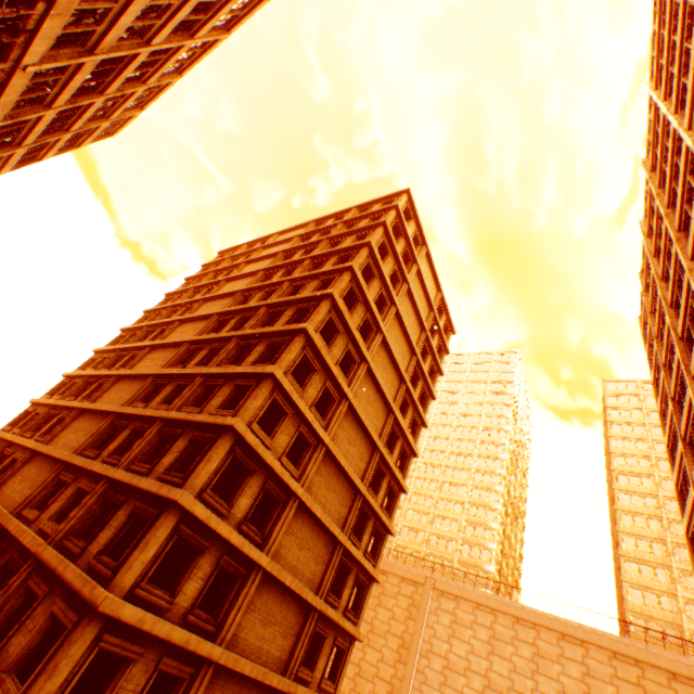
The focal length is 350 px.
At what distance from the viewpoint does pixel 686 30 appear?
15.5 meters

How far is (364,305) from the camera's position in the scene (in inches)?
889

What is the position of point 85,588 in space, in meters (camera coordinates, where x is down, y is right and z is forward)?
(7.08, -7.68, 10.18)

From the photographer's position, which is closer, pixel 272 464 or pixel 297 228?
pixel 272 464

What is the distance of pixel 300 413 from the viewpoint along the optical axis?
1677 cm

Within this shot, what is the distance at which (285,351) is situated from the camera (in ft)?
54.8

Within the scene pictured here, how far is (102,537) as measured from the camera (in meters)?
12.2

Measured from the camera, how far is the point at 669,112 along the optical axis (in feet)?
59.8

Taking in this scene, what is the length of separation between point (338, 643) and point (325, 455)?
998 centimetres

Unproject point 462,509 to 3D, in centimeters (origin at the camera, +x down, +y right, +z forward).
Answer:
(2621, 1867, 5609)

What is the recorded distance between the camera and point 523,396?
79000 mm

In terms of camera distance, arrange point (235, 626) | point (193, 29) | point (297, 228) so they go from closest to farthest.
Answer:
point (235, 626)
point (193, 29)
point (297, 228)

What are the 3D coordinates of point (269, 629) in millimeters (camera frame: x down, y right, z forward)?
(12027, -3301, 14773)

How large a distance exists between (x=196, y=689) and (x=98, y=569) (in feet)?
17.9

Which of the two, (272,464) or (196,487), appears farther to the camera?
(272,464)

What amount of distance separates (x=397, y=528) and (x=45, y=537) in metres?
53.7

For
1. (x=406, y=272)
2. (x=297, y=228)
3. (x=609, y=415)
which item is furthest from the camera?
(x=609, y=415)

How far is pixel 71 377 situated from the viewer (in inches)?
1145

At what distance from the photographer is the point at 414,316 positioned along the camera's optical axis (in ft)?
95.7

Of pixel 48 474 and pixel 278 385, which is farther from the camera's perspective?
pixel 48 474

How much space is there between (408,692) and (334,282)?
42.0 metres

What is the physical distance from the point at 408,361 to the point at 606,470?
56008 millimetres

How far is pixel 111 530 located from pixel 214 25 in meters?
23.5
